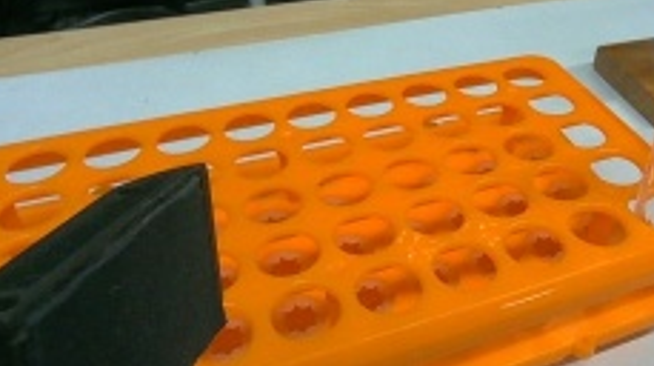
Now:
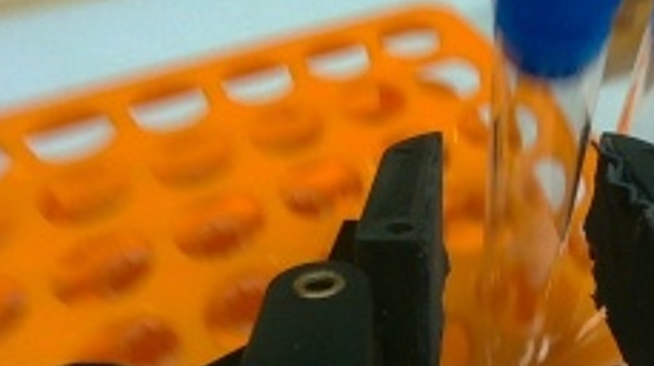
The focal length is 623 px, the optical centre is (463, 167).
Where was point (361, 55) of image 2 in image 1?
[491, 85]
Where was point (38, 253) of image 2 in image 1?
[304, 177]
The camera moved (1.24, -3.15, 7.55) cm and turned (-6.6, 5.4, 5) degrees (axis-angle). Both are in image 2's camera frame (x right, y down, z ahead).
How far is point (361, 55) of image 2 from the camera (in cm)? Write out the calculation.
In image 1: (491, 85)
Lens distortion: small
Without the rotation = (491, 85) rotated by (6.6, -5.4, -5) degrees = (422, 11)
Shift in x = 422 − 361 = 61 px
Pixels from centre = 422 − 463 = -41 px
Depth = (focal length × move right − pixels from centre × move ahead) ÷ shift = (623 × 1.24 − (-41) × 7.55) ÷ 61 = (772.52 − (-309.55)) ÷ 61 = 1082.07 ÷ 61 = 17.7 cm
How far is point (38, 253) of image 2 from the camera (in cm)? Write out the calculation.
In image 1: (304, 177)
Lens distortion: small
Without the rotation = (304, 177) rotated by (6.6, -5.4, -5) degrees = (237, 121)
Shift in x = 237 − 38 = 199 px
Pixels from centre = 237 − 463 = -226 px
Depth = (focal length × move right − pixels from centre × move ahead) ÷ shift = (623 × 1.24 − (-226) × 7.55) ÷ 199 = (772.52 − (-1706.3)) ÷ 199 = 2478.82 ÷ 199 = 12.5 cm
